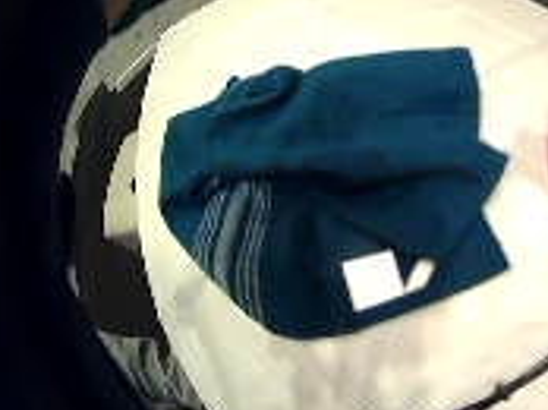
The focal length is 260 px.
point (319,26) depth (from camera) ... 39 cm.
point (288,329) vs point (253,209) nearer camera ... Point (288,329).
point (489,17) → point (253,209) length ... 51 cm.
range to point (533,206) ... 15 cm.
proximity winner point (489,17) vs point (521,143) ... Point (521,143).
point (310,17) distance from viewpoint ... 42 cm.
